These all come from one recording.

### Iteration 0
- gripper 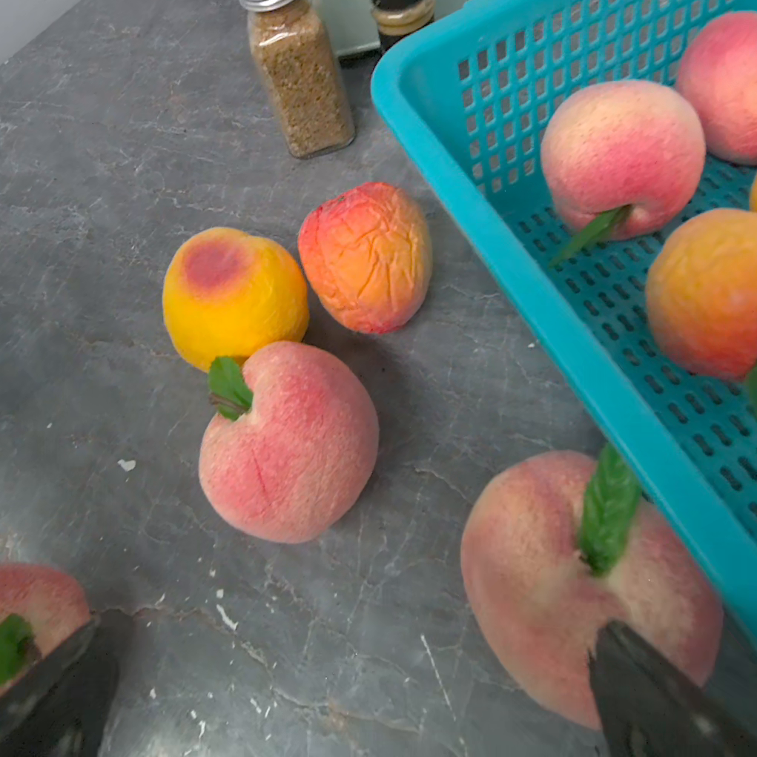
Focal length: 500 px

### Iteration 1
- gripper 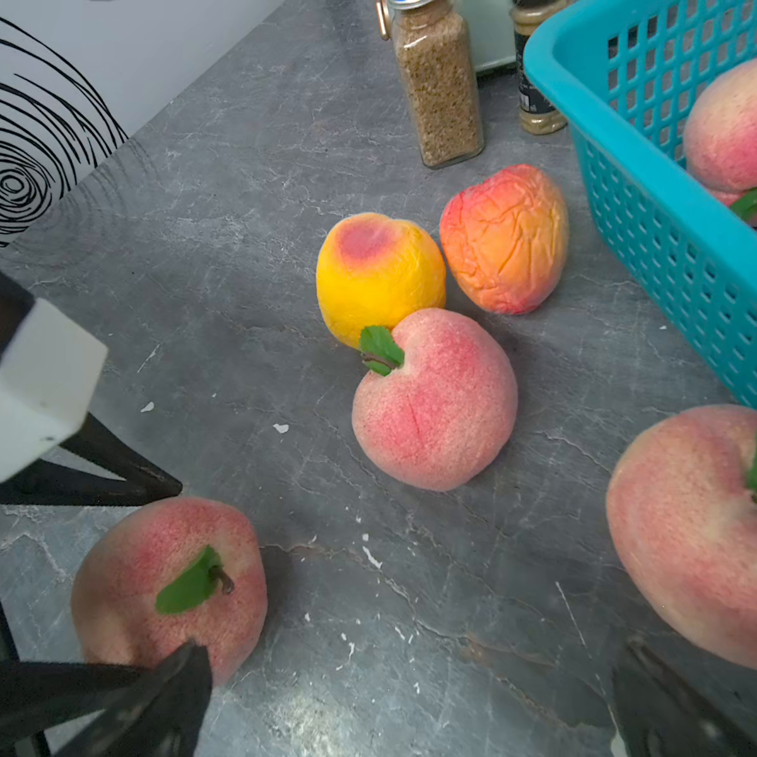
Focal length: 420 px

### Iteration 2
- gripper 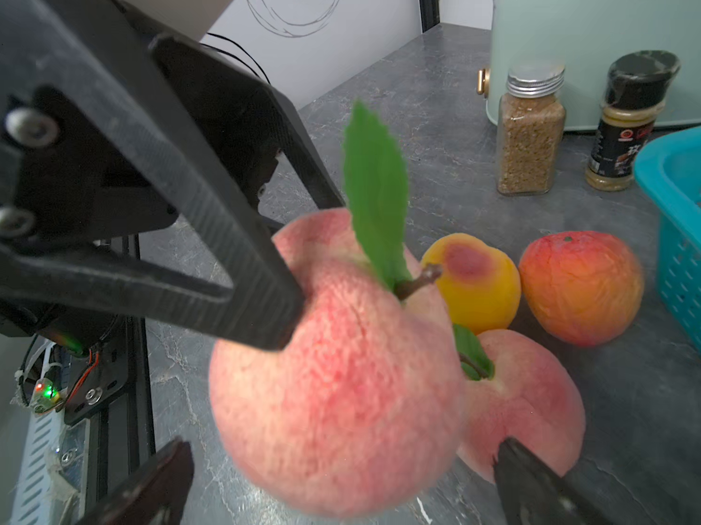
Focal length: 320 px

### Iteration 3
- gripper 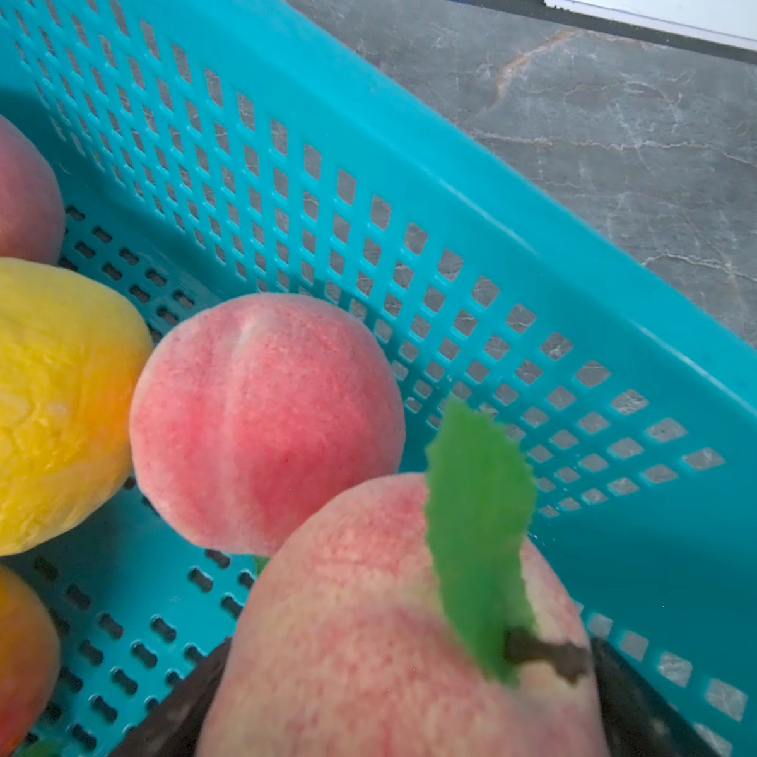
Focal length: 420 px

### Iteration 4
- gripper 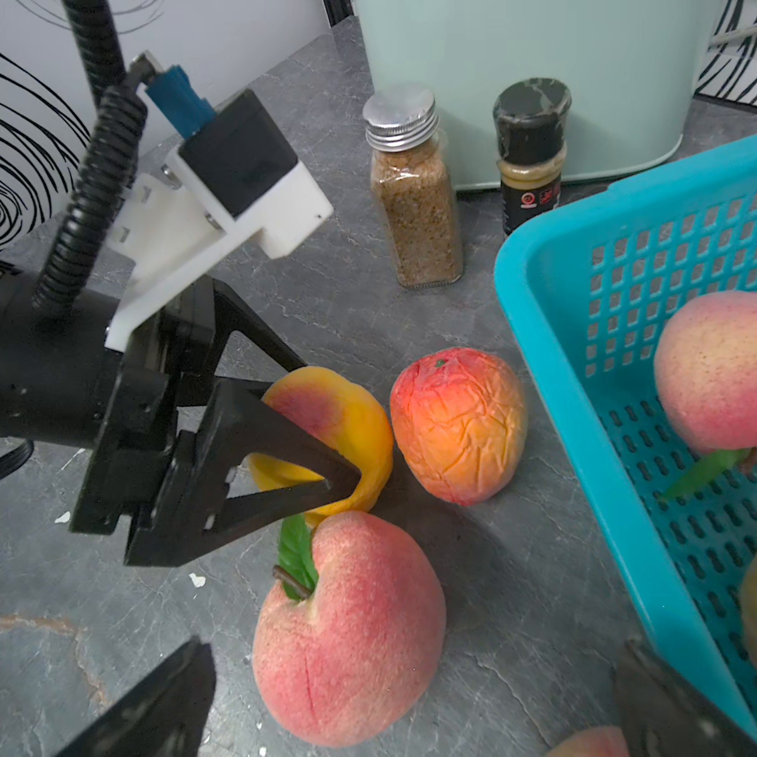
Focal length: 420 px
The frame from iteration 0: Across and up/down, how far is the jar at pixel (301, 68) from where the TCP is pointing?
Left: 3.6 centimetres, up: 7.5 centimetres
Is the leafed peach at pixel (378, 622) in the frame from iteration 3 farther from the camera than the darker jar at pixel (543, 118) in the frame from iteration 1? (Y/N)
N
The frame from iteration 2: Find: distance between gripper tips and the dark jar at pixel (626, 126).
Approx. 31.7 centimetres
